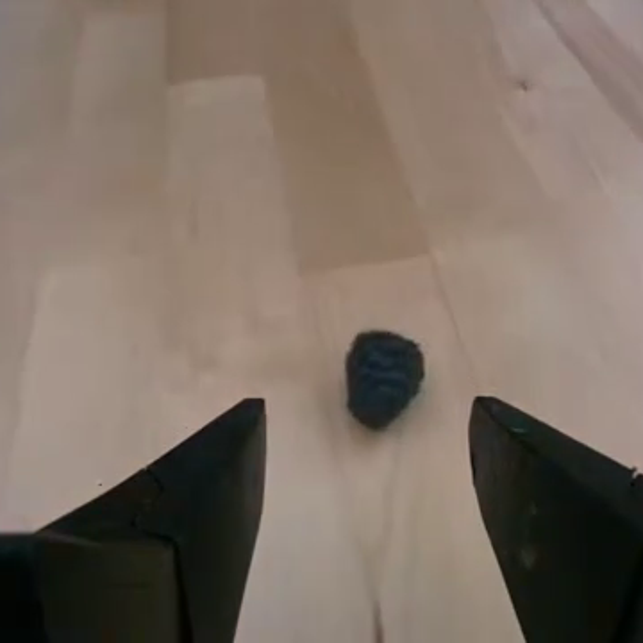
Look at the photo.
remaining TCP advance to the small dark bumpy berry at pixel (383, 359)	4.7 centimetres
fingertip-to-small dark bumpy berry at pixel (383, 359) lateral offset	right: 1.0 centimetres
